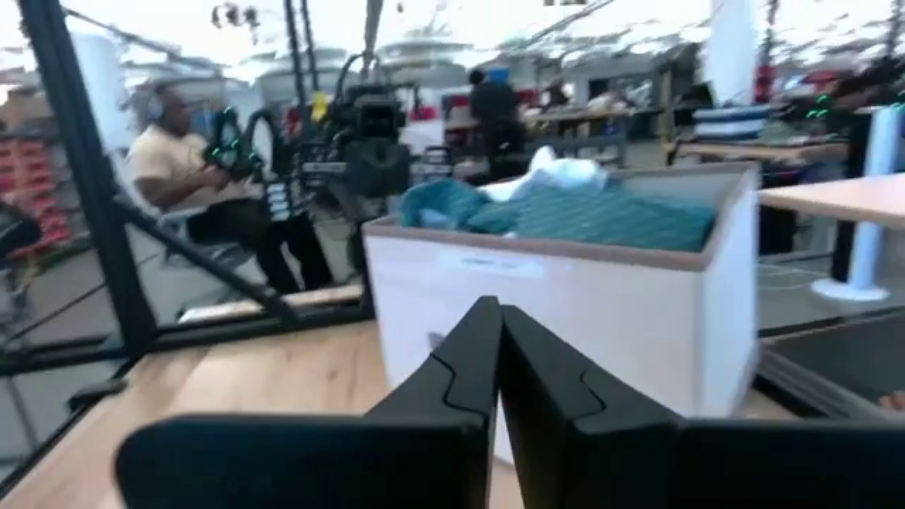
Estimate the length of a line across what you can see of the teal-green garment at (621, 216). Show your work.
Actual size ≈ 12.6 cm
Edges: (525, 207), (711, 225)
Apparent size = √((711 − 525)² + (225 − 207)²) = 187 px
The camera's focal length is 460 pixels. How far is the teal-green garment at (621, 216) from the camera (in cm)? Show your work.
Distance from the camera = focal length × actual size / apparent size = 460 × 12.6 / 187 = 31.0 cm
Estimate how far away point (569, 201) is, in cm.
33.9
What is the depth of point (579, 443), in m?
0.055
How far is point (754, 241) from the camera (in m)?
0.447
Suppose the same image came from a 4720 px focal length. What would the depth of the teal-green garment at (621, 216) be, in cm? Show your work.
Distance from the camera = focal length × actual size / apparent size = 4720 × 12.6 / 187 = 318.0 cm
